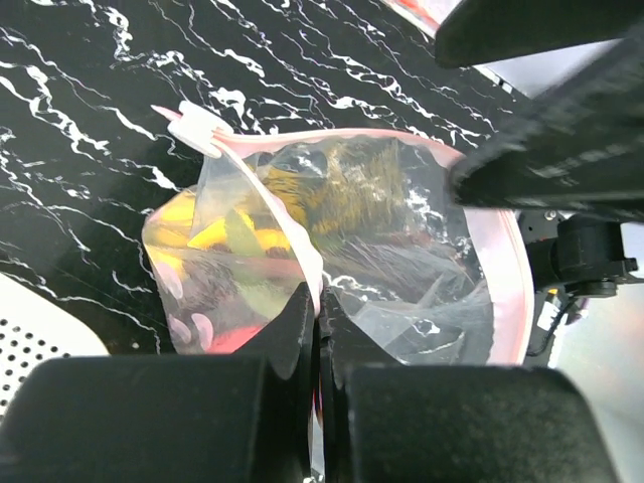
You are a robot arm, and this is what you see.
Straight-line distance, the surface at [624, 341] to the surface at [556, 130], in cm?

about 63.1 centimetres

How far are the surface at [619, 307] and the surface at [442, 25] from each other, in cm?

about 60.0 centimetres

Need depth of the surface at [556, 130] from the camera. Measure in cm.

about 7.4 centimetres

Tell me the distance from the viewpoint to the surface at [62, 207]. Measure in cm.

about 37.8 centimetres

Report the depth value at the surface at [624, 341]. Measure in cm.

about 55.0 centimetres

Now determine: the surface at [442, 25] or the surface at [13, 216], which is farther from the camera?

the surface at [13, 216]

Find the distance between the surface at [619, 307] and the camera. Measure in cm.

about 56.1 centimetres

I'd like the distance from the camera to the surface at [7, 367]. Measure in cm.

about 33.5 centimetres

